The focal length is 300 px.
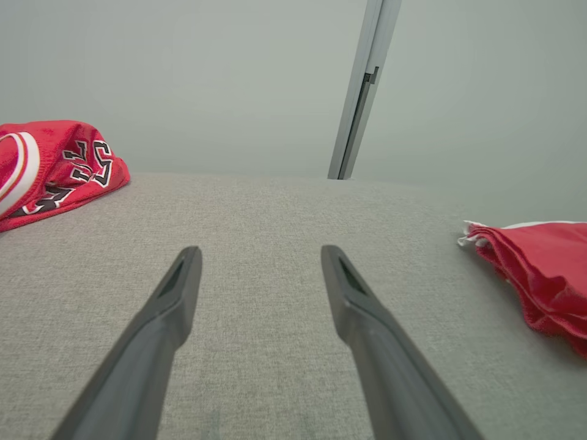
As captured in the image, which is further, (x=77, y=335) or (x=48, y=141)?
(x=48, y=141)

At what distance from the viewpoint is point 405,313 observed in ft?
0.76

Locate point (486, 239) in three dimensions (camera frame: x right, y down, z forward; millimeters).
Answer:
(175, 18, 288)

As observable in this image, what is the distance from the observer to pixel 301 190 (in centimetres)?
39.9

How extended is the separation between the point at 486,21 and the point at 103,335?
0.85 m

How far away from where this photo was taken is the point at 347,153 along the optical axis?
765 mm

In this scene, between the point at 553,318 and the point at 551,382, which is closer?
the point at 551,382

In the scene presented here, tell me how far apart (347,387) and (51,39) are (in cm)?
71.5

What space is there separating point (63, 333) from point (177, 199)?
18.5 cm

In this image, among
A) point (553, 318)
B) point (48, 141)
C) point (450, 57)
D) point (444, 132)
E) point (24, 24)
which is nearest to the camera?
point (553, 318)

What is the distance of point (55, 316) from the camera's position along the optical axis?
7.25 inches

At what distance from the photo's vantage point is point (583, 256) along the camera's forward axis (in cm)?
26.3

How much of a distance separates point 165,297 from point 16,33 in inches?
28.16

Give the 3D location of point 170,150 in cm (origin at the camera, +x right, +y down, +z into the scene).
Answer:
(-27.4, -15.6, 65.9)

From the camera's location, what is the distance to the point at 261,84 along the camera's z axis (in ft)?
2.03

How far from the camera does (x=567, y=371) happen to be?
8.42 inches

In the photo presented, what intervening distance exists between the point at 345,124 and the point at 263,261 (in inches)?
21.40

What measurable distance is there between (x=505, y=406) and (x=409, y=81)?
667mm

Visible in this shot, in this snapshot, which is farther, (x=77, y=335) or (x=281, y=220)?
(x=281, y=220)

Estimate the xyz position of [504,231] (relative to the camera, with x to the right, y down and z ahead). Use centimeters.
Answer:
(18.3, 1.0, 27.6)

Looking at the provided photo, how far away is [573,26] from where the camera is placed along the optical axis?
0.67m

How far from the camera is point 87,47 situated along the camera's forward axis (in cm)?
52.1

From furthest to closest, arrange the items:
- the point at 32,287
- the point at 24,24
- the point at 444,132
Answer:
the point at 444,132 > the point at 24,24 > the point at 32,287
